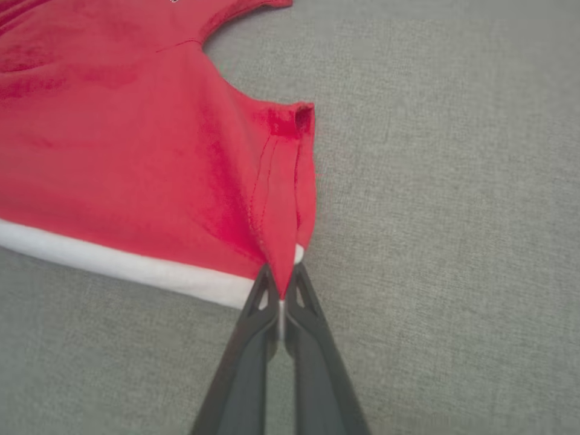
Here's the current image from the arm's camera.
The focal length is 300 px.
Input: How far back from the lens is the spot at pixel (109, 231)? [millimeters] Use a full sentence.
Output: In camera coordinates, the spot at pixel (109, 231) has a depth of 150 millimeters.
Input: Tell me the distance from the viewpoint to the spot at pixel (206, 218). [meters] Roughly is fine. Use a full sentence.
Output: The range from the camera to the spot at pixel (206, 218) is 0.15 meters.
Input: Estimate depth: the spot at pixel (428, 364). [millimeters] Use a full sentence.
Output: The spot at pixel (428, 364) sits 135 millimeters from the camera.
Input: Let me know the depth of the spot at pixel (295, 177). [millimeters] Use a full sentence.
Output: The distance between the lens and the spot at pixel (295, 177) is 156 millimeters.
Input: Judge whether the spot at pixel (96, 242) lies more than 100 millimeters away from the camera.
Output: Yes
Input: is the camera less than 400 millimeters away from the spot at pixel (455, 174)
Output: Yes
